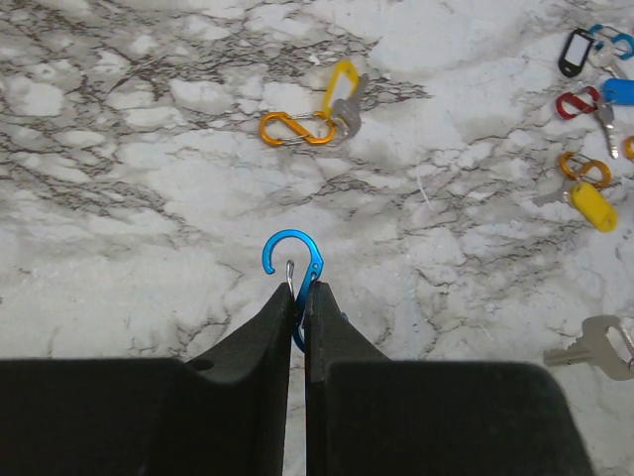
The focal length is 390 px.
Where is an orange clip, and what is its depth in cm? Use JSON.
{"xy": [576, 176], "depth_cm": 30.7}
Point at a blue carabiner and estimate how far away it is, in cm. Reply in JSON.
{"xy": [313, 272], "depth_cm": 14.6}
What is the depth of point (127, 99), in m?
0.237
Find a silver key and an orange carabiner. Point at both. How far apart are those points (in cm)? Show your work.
Silver key: at (592, 349), depth ≈ 29.2 cm
Orange carabiner: at (289, 119), depth ≈ 25.6 cm
Offset in the image plane ≈ 28.0 cm
Depth offset = 29.2 - 25.6 = 3.6 cm
Total distance = √(offset in the image plane² + depth offset²) = √(28.0² + 3.6²) = 28.2 cm
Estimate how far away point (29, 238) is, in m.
0.212
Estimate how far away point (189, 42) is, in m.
0.253
